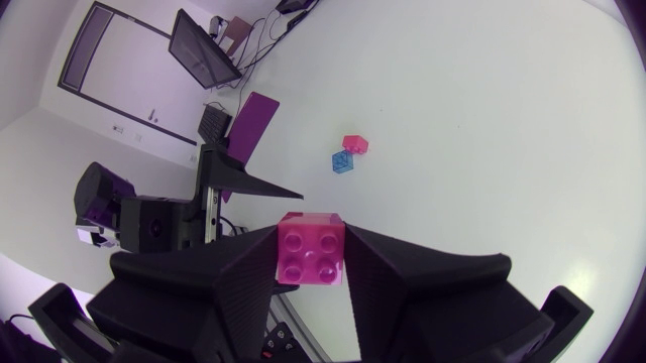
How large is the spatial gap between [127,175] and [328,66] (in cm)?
278.5

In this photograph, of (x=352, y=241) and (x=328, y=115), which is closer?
(x=352, y=241)

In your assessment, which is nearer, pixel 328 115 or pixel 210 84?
pixel 328 115

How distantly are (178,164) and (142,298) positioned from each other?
2927 mm

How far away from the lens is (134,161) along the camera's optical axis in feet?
6.95

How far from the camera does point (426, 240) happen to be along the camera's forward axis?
0.887 feet

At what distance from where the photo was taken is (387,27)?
1.443ft

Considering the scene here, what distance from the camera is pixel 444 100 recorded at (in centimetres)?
30.7

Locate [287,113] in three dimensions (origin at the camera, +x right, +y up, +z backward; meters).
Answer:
(-0.072, 0.149, -0.593)

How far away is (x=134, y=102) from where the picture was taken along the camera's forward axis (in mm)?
1882

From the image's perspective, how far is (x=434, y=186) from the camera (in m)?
0.29

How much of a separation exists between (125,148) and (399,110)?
2.88 metres

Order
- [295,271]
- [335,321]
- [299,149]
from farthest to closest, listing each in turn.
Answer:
[299,149] → [335,321] → [295,271]

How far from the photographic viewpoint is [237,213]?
24.15 inches

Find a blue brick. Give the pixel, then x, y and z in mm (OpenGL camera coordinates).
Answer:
[343, 160], at (49, 15, -388)

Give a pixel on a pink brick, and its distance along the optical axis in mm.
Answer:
(355,144), 365 mm

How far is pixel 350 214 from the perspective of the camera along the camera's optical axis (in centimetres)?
36.8

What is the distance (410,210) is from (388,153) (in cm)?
10.0

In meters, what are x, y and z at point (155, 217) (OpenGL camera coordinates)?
(-0.129, -0.039, -0.152)
